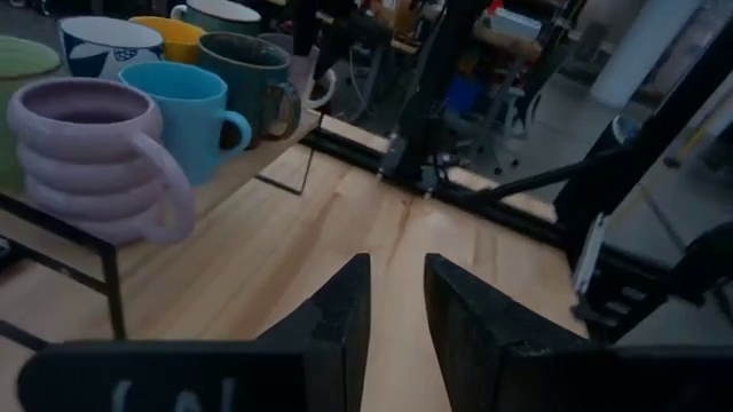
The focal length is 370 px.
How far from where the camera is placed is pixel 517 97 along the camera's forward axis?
9.214 feet

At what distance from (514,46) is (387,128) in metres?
1.041

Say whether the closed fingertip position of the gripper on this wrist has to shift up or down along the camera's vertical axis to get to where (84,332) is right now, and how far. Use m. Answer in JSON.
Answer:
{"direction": "down", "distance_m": 0.106}

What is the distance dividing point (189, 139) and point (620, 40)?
568.9 centimetres

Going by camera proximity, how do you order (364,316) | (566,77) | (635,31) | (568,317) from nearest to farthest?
(364,316), (568,317), (635,31), (566,77)

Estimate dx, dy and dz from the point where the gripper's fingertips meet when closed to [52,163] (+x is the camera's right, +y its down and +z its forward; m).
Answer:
(-0.211, -0.049, 0.123)

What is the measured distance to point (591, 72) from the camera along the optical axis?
4786mm

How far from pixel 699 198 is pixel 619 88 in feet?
5.564

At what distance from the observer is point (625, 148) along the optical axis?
2.072ft

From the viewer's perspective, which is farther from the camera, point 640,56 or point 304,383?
point 640,56

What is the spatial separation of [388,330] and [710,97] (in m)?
0.608

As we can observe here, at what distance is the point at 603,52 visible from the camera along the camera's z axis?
4641 mm

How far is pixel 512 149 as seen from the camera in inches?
131.26

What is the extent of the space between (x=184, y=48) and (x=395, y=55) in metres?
2.811

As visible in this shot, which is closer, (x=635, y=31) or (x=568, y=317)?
(x=568, y=317)

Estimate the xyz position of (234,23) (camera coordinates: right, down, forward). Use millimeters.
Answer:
(-169, -234, 462)

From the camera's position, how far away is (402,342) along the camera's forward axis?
1.555 ft

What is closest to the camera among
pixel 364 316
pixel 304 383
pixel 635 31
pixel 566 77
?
pixel 304 383

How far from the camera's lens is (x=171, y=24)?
17.19 inches

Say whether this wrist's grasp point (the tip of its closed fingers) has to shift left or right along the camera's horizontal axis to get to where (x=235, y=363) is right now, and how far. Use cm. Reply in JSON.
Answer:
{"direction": "left", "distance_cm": 2.3}

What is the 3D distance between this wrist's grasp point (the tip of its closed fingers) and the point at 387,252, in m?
0.500

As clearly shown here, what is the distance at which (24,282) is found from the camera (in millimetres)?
396

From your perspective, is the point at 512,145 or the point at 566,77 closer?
the point at 512,145

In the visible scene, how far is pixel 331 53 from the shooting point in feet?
1.549

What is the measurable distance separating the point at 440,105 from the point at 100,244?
583 millimetres

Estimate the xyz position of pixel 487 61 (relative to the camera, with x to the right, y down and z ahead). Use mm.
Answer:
(881, -1107, 2746)

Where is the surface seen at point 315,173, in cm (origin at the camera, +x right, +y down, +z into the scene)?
(-10.5, -7.2, 73.2)
